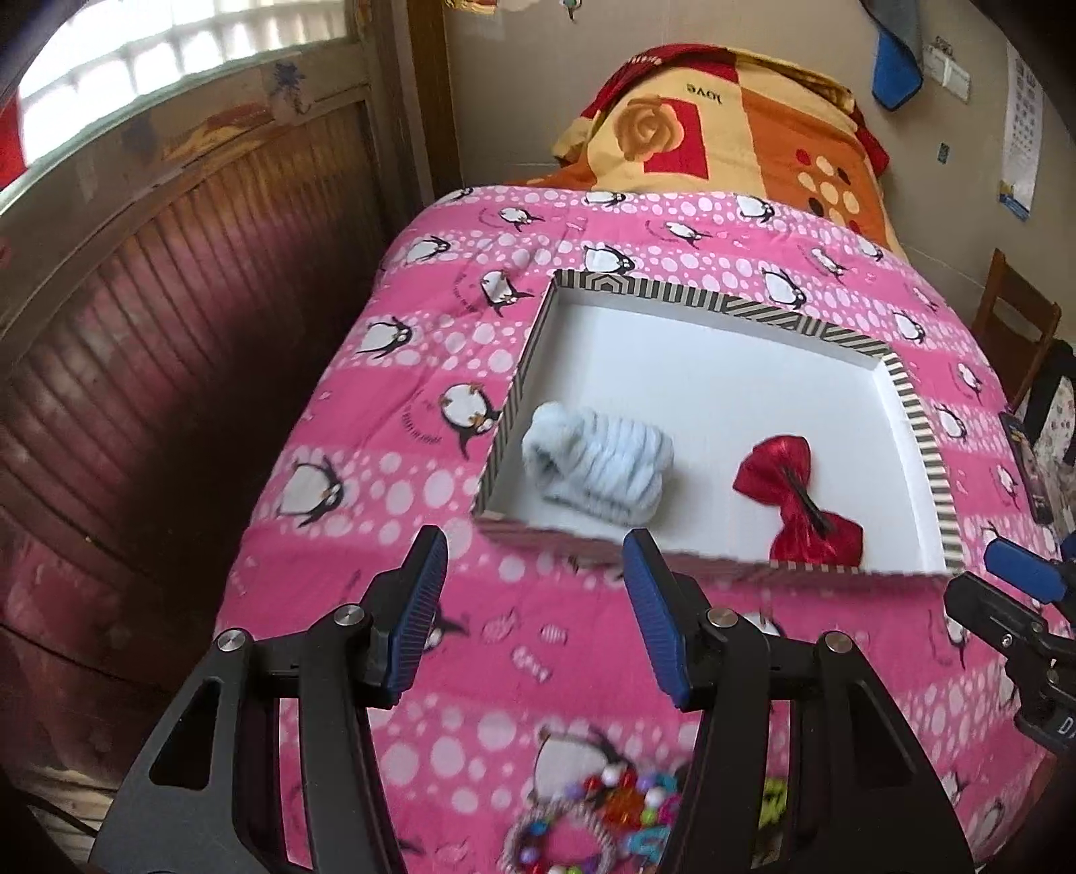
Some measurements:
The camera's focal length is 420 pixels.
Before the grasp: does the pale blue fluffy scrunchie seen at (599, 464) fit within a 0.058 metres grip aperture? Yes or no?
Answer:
no
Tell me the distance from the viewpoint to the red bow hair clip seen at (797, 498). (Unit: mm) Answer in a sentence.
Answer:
The z-distance from the camera to the red bow hair clip seen at (797, 498) is 213 millimetres.
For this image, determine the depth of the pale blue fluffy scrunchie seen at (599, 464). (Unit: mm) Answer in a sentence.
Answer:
The estimated depth of the pale blue fluffy scrunchie seen at (599, 464) from the camera is 212 millimetres.
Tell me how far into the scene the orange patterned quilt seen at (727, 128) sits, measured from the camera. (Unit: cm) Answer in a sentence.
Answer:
From the lens, the orange patterned quilt seen at (727, 128) is about 42.1 centimetres away.
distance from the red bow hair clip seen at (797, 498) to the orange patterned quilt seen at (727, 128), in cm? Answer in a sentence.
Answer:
Between the red bow hair clip seen at (797, 498) and the orange patterned quilt seen at (727, 128), the distance is 53.9 centimetres.
